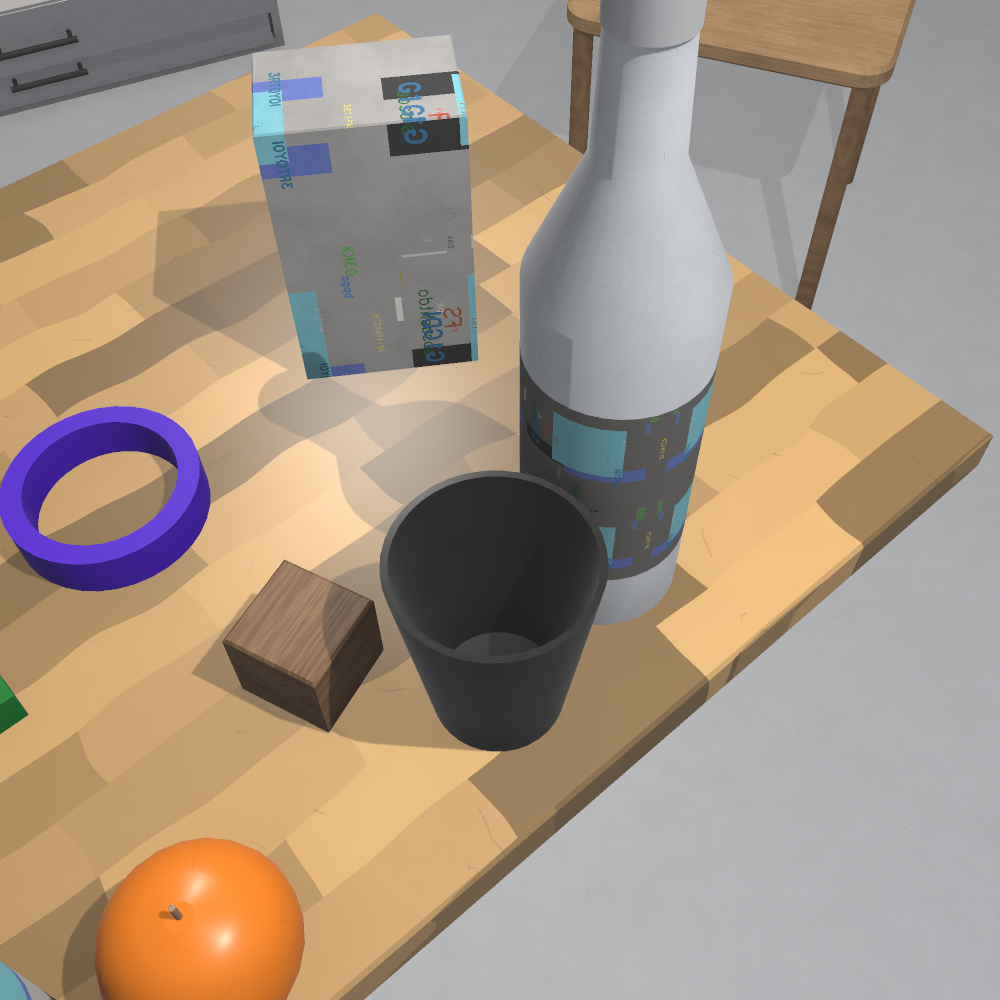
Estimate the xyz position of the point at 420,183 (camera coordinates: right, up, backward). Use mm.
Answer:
(-37, 148, -529)

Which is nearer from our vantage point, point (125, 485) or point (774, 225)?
point (125, 485)

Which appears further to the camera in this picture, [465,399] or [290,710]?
[465,399]

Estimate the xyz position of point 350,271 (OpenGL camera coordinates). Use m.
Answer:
(-0.075, 0.115, -0.566)

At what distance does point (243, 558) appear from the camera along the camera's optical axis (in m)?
0.557

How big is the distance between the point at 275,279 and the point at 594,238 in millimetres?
352

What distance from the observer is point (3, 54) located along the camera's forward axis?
1911mm

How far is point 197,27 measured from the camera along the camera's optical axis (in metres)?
2.046

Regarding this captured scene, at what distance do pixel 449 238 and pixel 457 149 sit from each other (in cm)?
5.2

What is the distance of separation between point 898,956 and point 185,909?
1.064 metres

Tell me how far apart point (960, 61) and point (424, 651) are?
2216 mm

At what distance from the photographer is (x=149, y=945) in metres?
0.385

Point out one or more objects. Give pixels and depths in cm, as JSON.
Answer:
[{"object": "cup", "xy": [495, 599], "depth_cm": 50.8}, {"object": "cube", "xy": [305, 644], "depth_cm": 47.5}]

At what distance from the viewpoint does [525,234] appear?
2.276 feet

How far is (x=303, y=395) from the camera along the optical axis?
61.9 cm

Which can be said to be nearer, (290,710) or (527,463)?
(527,463)

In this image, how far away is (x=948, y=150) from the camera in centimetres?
204.7

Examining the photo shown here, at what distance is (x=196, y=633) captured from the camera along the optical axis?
533 mm
